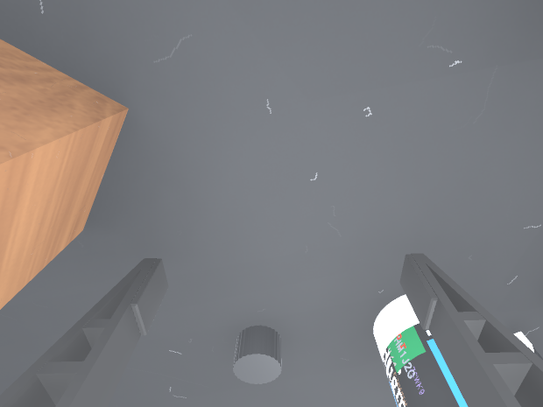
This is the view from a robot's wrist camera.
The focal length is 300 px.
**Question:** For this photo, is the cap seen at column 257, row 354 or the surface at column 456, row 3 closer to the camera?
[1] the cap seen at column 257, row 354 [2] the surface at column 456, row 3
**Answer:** 2

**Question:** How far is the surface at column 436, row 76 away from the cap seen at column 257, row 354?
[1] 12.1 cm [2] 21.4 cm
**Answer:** 1

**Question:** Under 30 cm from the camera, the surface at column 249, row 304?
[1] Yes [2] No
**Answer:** 1

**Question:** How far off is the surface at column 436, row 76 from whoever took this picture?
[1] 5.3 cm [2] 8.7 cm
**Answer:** 2

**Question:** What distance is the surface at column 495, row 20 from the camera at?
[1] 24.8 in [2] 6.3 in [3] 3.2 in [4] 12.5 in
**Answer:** 3

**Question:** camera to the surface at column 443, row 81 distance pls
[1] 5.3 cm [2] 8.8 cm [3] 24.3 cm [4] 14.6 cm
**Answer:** 2

